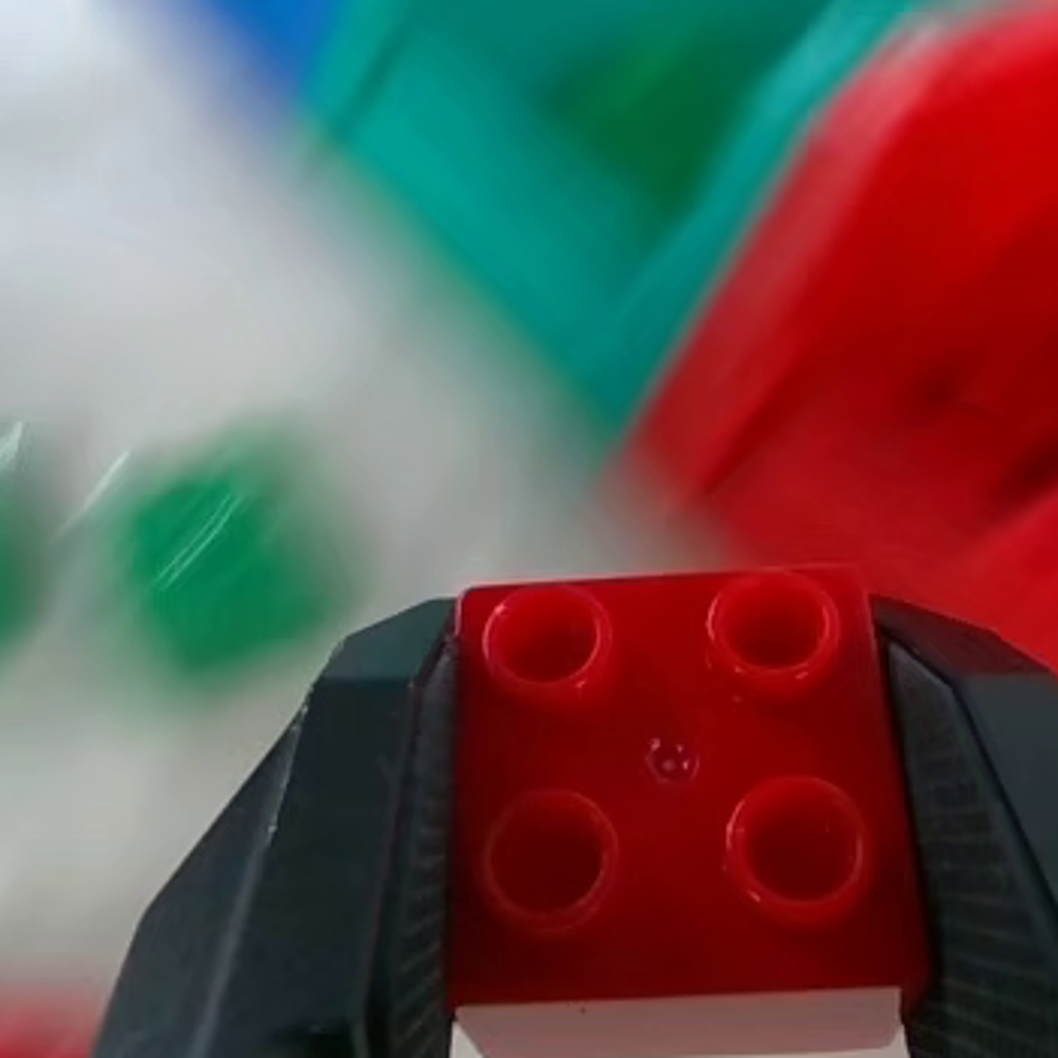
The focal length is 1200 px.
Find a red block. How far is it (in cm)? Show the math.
Position in the image: (679, 785)
Endpoints: (687, 577), (687, 996)
Size in pixels = 996 - 577 = 419 px
Real size: about 3.0 cm
Distance = focal length * real size / size in pixels = 1200 * 3.0 / 419 = 8.6 cm
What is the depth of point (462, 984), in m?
0.077
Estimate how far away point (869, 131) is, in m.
0.141
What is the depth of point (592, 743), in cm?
8.5
